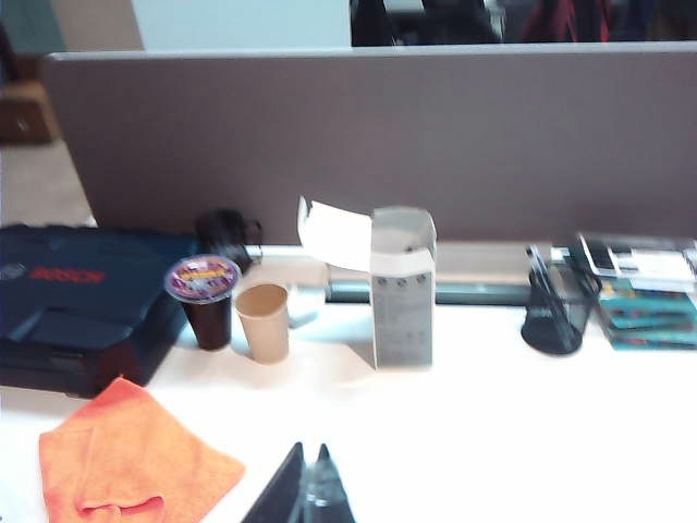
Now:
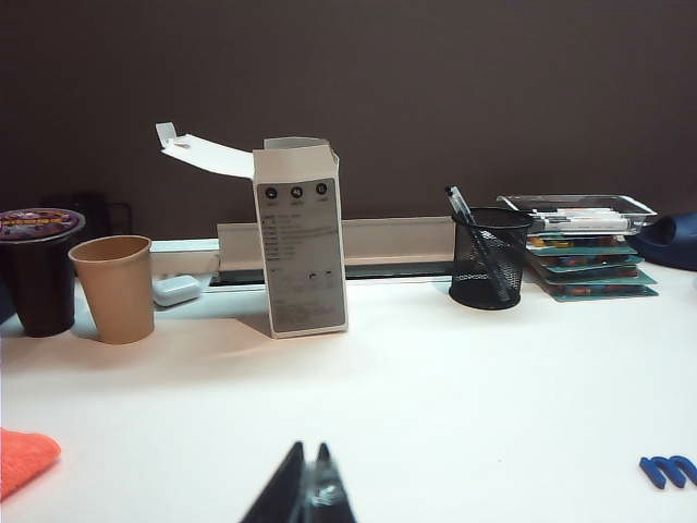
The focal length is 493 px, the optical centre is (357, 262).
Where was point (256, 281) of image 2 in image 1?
[360, 301]
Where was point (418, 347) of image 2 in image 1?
[488, 393]
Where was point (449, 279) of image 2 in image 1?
[523, 312]
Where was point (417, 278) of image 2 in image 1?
[495, 307]
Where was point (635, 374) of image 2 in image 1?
[659, 443]
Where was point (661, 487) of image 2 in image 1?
out of view
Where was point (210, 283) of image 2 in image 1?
[325, 300]
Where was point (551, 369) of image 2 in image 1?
[592, 431]
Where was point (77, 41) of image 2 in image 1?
[220, 98]
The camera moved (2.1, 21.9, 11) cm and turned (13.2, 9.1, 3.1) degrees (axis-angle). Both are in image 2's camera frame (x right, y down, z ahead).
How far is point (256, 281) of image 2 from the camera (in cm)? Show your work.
Match in image 1: (360, 301)
Lens distortion: small
Without the rotation = (360, 301) rotated by (-13.2, -9.1, -3.1) degrees = (285, 423)
Shift in y = 423 - 281 = 142 px
Pixels from centre = 423 - 262 = 161 px
Depth = (focal length · move down - pixels from centre · move ahead) / shift = (493 · 21.9 - 161 · 11) / 142 = (10796.7 - 1771) / 142 = 9025.7 / 142 = 63.6 cm
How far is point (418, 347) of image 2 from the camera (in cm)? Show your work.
Match in image 1: (488, 393)
Lens distortion: small
Without the rotation = (488, 393) rotated by (-13.2, -9.1, -3.1) degrees = (425, 513)
Shift in y = 513 - 347 = 166 px
Pixels from centre = 513 - 262 = 251 px
Depth = (focal length · move down - pixels from centre · move ahead) / shift = (493 · 21.9 - 251 · 11) / 166 = (10796.7 - 2761) / 166 = 8035.7 / 166 = 48.4 cm
